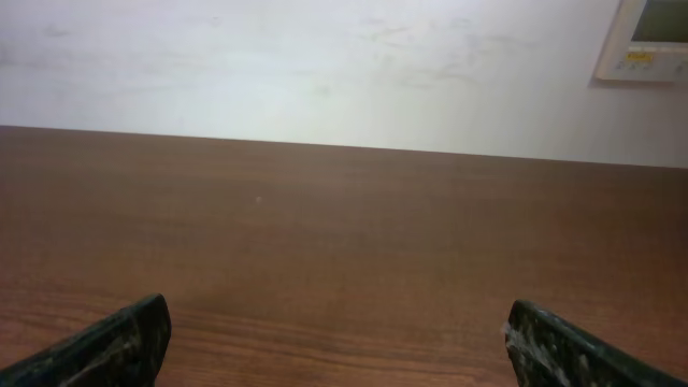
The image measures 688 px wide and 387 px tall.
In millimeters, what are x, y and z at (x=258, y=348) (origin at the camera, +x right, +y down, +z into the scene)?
(-65, 123, 273)

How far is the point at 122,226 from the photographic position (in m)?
0.407

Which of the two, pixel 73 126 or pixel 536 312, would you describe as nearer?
pixel 536 312

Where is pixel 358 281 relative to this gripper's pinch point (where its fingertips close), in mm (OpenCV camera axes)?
(17, 52, 246)

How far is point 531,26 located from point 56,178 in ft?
2.383

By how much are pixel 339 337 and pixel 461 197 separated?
286 mm

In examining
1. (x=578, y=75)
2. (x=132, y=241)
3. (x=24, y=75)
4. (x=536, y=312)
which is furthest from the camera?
(x=24, y=75)

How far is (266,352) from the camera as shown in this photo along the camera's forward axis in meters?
0.271

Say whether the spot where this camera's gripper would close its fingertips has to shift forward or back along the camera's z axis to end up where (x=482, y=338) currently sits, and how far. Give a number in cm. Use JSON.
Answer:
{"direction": "forward", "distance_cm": 19.4}

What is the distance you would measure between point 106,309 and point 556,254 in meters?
0.453

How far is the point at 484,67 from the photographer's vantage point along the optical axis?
0.541 m

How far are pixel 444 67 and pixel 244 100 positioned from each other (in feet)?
1.103

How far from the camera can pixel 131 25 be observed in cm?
55.9

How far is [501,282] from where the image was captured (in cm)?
34.6

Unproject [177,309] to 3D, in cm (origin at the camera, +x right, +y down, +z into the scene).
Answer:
(-14.3, 10.3, 30.5)

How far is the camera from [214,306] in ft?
1.011

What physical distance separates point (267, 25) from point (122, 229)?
0.360 m

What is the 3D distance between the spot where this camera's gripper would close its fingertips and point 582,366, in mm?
55

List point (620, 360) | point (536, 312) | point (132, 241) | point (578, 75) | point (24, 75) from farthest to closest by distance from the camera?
point (24, 75) > point (578, 75) > point (132, 241) > point (536, 312) > point (620, 360)

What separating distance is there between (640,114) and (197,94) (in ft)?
2.401

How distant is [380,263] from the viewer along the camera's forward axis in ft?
1.193

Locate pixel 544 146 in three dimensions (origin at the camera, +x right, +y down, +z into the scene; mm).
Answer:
(347, -77, 593)

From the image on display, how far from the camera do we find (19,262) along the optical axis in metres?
0.349

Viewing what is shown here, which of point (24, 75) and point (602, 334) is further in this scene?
point (24, 75)

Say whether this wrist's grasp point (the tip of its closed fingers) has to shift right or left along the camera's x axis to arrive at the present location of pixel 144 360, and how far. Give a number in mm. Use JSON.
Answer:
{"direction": "left", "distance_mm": 46}

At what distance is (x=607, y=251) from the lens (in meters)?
0.395
